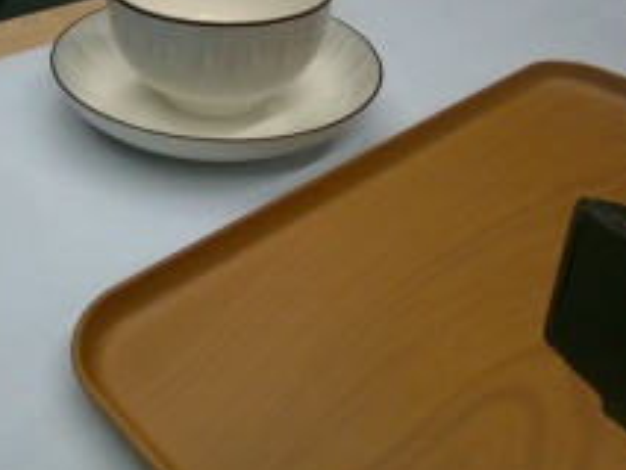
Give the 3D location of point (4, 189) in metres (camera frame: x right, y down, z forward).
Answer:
(-0.146, -0.022, 0.284)

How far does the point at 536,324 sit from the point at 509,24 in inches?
12.90

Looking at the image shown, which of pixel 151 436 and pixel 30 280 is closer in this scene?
pixel 151 436

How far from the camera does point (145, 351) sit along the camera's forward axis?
0.222 meters

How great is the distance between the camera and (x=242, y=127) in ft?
1.116

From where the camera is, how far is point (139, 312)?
0.235 meters

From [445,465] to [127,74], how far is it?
0.916 feet

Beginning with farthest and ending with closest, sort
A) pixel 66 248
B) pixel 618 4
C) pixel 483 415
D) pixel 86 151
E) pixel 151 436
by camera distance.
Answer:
pixel 618 4 → pixel 86 151 → pixel 66 248 → pixel 483 415 → pixel 151 436

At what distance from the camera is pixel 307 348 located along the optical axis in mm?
236

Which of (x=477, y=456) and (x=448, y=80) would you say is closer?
(x=477, y=456)

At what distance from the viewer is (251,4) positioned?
0.373 metres

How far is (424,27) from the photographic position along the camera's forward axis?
19.59 inches

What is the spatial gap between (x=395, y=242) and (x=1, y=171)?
19.1cm

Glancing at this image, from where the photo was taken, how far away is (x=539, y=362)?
24.7 centimetres

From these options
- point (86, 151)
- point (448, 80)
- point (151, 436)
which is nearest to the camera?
point (151, 436)

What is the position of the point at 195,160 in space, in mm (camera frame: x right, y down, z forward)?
(-61, -39, 325)

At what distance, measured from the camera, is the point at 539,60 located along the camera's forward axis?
0.430 m

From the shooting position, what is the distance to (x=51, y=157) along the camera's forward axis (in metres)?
0.309

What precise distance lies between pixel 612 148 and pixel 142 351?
0.945 ft

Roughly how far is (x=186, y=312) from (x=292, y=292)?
0.044 meters

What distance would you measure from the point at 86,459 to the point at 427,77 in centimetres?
32.8

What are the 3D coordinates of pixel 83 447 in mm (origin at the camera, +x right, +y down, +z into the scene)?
(-72, 67, 191)

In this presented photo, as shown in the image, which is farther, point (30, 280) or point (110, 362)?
point (30, 280)
